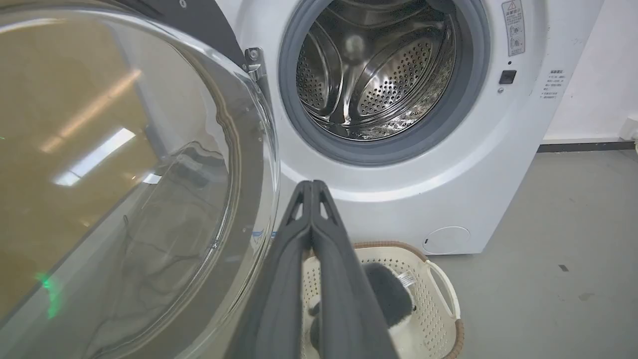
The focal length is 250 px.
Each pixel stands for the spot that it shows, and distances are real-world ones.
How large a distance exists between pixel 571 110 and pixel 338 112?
94.9 cm

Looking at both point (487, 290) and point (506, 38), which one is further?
point (487, 290)

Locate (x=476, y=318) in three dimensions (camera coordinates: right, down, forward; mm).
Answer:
(364, 332, 540)

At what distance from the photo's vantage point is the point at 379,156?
0.491m

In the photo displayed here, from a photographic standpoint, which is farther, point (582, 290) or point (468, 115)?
point (582, 290)

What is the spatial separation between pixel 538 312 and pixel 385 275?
0.389 meters

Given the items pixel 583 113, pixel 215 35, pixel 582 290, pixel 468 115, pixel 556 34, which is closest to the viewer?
pixel 215 35

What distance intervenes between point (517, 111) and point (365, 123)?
0.463 metres

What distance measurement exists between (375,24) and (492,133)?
447 millimetres

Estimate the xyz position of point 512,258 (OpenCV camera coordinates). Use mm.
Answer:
(542, 235, 658)

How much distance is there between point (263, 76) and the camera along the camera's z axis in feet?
1.311

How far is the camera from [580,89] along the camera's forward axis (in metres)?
0.865

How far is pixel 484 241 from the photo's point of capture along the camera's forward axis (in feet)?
2.007

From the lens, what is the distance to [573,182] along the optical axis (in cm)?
87.7

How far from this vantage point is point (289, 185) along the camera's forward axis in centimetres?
51.1

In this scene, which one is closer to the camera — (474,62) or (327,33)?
(474,62)

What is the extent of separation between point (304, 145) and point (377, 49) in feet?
1.440

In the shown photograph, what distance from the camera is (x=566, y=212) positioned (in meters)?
0.768

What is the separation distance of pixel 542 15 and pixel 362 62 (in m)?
0.462

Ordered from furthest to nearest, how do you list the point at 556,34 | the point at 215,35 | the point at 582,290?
the point at 582,290
the point at 556,34
the point at 215,35

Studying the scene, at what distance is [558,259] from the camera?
0.637m

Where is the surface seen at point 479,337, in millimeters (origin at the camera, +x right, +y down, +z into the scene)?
(351, 355, 509)

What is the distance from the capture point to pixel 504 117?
1.415 ft
